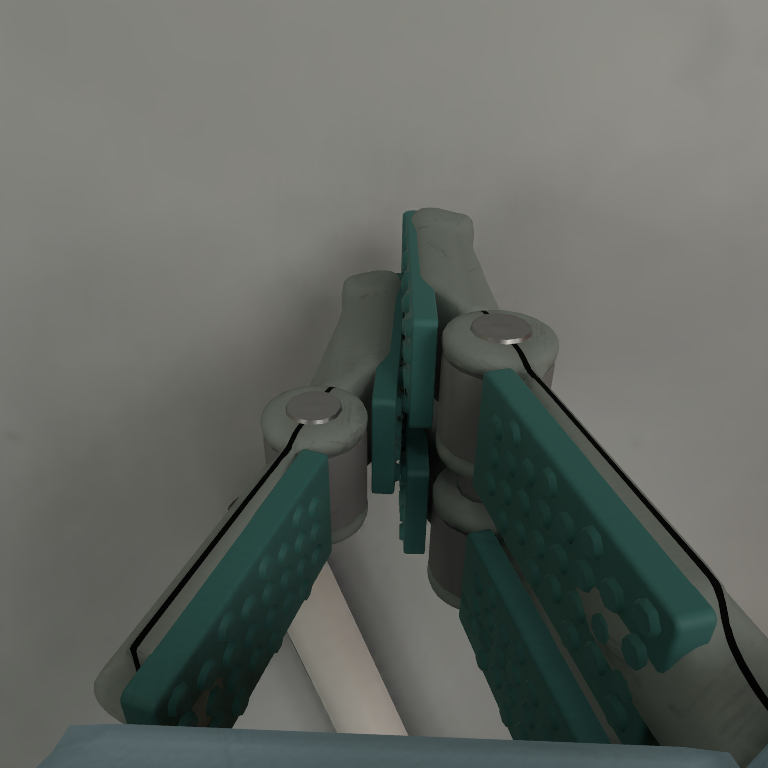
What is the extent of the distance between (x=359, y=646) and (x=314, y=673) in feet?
0.044

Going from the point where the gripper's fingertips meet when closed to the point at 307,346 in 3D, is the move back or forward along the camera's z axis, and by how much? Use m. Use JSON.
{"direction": "forward", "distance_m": 0.043}

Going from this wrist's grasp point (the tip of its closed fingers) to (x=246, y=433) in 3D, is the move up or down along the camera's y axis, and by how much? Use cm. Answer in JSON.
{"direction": "down", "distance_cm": 2.0}

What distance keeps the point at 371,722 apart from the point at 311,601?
3.8 centimetres

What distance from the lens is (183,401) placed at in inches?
7.02

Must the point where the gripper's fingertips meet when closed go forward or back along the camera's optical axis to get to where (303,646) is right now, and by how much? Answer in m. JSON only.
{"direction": "forward", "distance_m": 0.045}

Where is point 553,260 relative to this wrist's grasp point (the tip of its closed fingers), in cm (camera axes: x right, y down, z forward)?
(3.7, -2.3, 3.4)

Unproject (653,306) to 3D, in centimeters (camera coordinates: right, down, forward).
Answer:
(6.5, -1.9, 16.5)

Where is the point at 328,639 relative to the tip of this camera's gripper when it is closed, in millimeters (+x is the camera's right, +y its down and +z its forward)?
(-18, 72, 44)

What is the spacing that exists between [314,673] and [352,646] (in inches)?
0.47

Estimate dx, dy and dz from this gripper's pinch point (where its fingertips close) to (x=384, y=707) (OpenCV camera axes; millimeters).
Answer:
(-4, 93, 52)

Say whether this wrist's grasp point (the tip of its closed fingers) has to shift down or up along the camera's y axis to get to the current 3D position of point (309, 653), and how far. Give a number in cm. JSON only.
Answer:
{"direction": "down", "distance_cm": 7.6}

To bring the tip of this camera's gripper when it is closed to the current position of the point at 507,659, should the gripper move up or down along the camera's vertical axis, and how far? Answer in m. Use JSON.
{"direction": "down", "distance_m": 0.041}

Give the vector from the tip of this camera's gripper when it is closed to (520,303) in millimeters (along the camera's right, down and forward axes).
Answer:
(30, -13, 37)

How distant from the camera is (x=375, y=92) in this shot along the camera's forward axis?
0.158 meters

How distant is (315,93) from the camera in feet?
0.519

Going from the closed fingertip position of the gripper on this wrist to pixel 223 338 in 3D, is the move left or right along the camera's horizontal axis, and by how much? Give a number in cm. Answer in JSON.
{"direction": "left", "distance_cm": 4.5}

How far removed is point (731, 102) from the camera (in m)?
0.154

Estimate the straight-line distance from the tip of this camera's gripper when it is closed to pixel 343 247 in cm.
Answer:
4.7

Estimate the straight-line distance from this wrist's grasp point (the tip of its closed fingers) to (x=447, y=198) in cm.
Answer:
5.0
